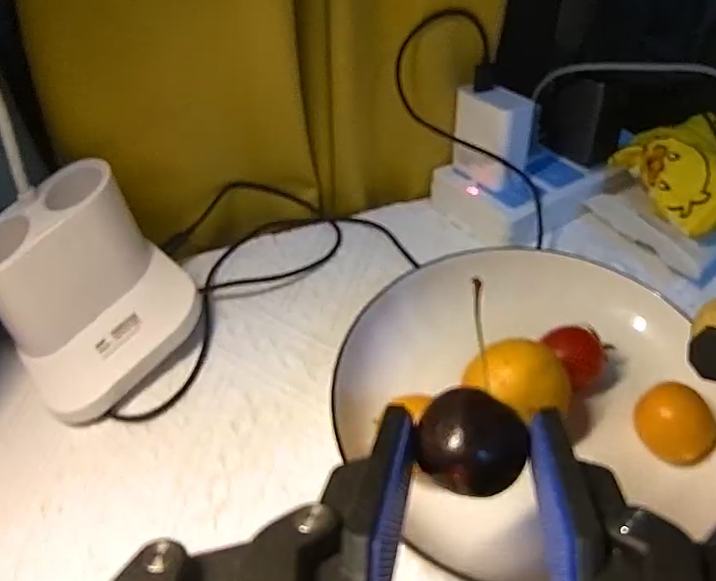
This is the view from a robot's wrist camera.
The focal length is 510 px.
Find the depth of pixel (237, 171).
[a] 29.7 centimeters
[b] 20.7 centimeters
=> [a] 29.7 centimeters
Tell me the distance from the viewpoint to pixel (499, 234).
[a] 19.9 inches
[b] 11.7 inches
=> [b] 11.7 inches
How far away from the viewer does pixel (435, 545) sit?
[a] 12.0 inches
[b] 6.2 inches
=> [b] 6.2 inches
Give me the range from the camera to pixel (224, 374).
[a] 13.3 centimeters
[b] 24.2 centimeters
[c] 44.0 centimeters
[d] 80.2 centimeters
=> [b] 24.2 centimeters
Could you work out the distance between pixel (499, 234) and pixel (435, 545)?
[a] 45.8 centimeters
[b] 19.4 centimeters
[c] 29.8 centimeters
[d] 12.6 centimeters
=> [b] 19.4 centimeters
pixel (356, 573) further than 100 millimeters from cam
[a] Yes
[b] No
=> [b] No
